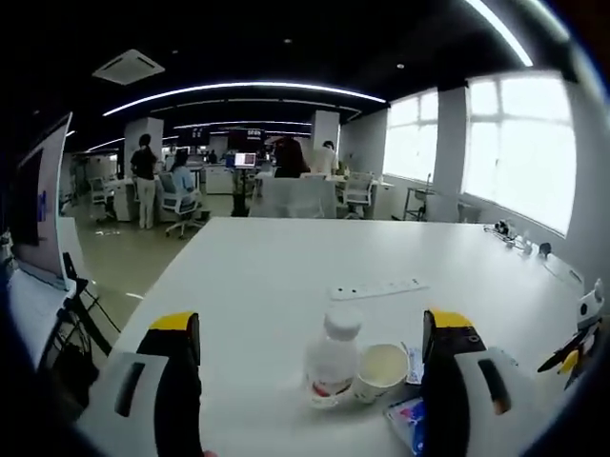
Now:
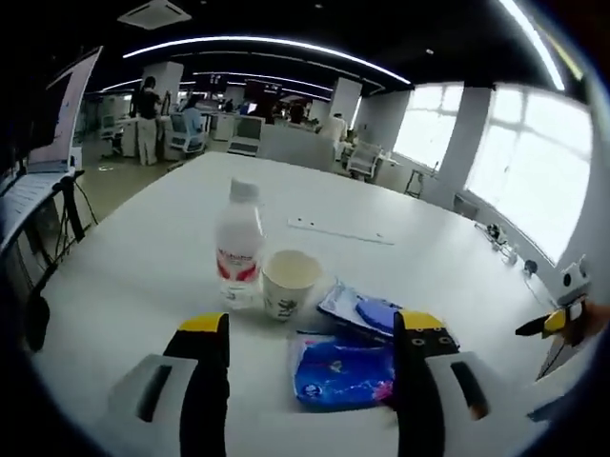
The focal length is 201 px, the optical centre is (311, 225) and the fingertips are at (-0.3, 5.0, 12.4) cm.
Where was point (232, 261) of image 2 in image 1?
[334, 386]
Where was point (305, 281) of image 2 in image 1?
[398, 374]
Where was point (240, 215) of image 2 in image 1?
[343, 352]
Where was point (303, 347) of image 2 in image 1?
[412, 423]
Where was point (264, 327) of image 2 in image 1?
[356, 413]
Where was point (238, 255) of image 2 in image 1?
[341, 381]
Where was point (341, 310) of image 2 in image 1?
[420, 375]
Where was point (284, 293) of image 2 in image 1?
[382, 389]
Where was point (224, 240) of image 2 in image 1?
[327, 373]
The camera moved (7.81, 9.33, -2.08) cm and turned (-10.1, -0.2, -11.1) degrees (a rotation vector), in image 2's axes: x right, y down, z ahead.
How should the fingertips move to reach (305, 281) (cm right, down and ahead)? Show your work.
Same point in image 1: (398, 374)
Lens distortion: too large to triangulate
Estimated depth ~ 22.4 cm
Right of the camera ~ -0.7 cm
Down from the camera ~ 6.4 cm
Offset = (right, down, depth) - fingertips = (-0.7, 6.4, 22.4) - (-0.3, 5.0, 12.4) = (-0.4, 1.4, 10.0) cm
Would closing now pinch that exact spot? no
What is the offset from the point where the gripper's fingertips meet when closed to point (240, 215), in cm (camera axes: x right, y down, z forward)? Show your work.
Same point in image 1: (343, 352)
Lens distortion: too large to triangulate
Estimated depth ~ 18.8 cm
Right of the camera ~ -7.0 cm
Down from the camera ~ -1.0 cm
Offset = (right, down, depth) - fingertips = (-7.0, -1.0, 18.8) - (-0.3, 5.0, 12.4) = (-6.7, -6.0, 6.4) cm
Would closing now pinch that exact spot? no
